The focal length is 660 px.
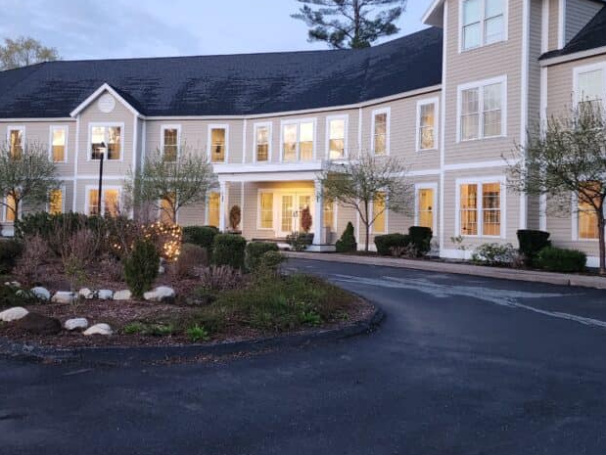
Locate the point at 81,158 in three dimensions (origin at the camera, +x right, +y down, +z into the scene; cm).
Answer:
(-1144, -359, 3284)

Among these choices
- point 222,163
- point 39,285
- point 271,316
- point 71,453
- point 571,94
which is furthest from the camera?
point 222,163

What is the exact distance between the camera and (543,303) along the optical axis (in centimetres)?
1308

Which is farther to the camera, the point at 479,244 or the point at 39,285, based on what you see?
the point at 479,244

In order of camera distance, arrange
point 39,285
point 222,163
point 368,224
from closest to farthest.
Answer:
point 39,285 < point 368,224 < point 222,163

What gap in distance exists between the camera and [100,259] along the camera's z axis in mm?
14058

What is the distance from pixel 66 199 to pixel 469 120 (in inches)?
812

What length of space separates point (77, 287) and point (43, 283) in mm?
1215

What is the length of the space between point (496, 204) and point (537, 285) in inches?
223

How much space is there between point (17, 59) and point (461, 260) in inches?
1855

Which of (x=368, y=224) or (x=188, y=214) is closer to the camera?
(x=368, y=224)

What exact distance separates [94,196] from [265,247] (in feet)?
70.8

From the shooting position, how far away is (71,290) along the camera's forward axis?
11361mm

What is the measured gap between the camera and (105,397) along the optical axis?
5.97 m

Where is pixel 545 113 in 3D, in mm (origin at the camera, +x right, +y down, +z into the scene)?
(7416, -3526, 20960)

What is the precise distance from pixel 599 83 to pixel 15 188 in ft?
82.8

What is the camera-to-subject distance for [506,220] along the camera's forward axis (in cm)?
2128

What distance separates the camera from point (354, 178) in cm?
2510

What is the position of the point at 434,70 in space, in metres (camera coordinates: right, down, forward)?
(5.04, -6.10, 25.87)

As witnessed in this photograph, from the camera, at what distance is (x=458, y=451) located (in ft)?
16.2

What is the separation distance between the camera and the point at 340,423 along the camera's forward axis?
17.9 ft

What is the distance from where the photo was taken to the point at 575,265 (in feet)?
60.3
